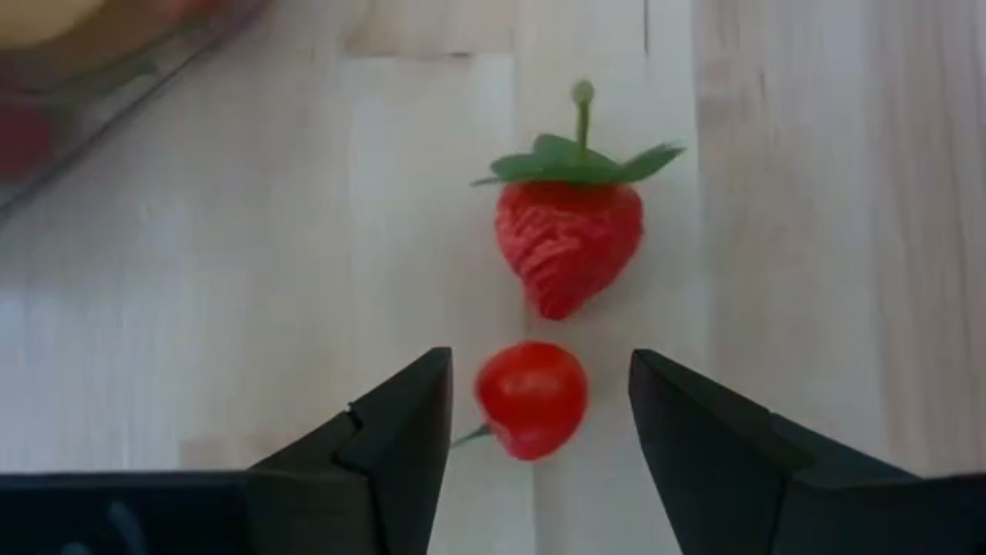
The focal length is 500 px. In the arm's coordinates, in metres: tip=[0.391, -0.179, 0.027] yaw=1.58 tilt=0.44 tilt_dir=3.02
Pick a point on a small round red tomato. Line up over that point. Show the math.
Small round red tomato: pixel (532, 400)
Going straight down, the gripper lands at: (543, 369)
Offset right in the picture ≈ -0.003 m
Offset up in the picture ≈ -0.006 m
Picture right, in the arm's axes = (cos(yaw), sin(yaw)) = (cos(1.58), sin(1.58)) = (-0.009, 1.000)
Picture up, in the arm's axes = (-sin(yaw), cos(yaw)) = (-1.000, -0.009)
Move = offset right × picture right + offset up × picture up = -0.003 × (-0.009, 1.000) + (-0.006) × (-1.000, -0.009) = (0.006, -0.003) m
Target = tip + move = (0.391, -0.179) + (0.006, -0.003) = (0.397, -0.182) m
Distance to move = √(0.006² + (-0.003)²) = 0.007 m
Lined up before the move (within 0.02 m)? 0.007 < 0.02, so yes
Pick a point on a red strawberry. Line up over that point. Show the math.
Red strawberry: pixel (569, 232)
Going straight down, the gripper lands at: (543, 369)
Offset right in the picture ≈ 0.003 m
Offset up in the picture ≈ 0.029 m
Picture right, in the arm's axes = (cos(yaw), sin(yaw)) = (cos(1.58), sin(1.58)) = (-0.009, 1.000)
Picture up, in the arm's axes = (-sin(yaw), cos(yaw)) = (-1.000, -0.009)
Move = offset right × picture right + offset up × picture up = 0.003 × (-0.009, 1.000) + 0.029 × (-1.000, -0.009) = (-0.029, 0.003) m
Target = tip + move = (0.391, -0.179) + (-0.029, 0.003) = (0.362, -0.176) m
Distance to move = √((-0.029)² + 0.003²) = 0.029 m
Lined up before the move (within 0.02 m)? 0.029 ≥ 0.02, so no
